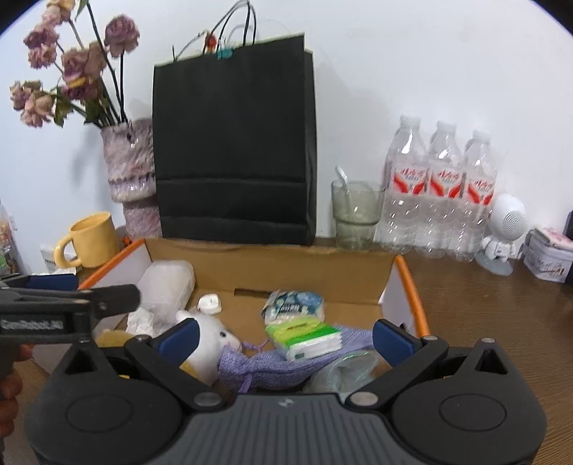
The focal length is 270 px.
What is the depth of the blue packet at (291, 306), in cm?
29.6
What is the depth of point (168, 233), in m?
0.432
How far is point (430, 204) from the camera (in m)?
0.371
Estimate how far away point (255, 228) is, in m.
0.392
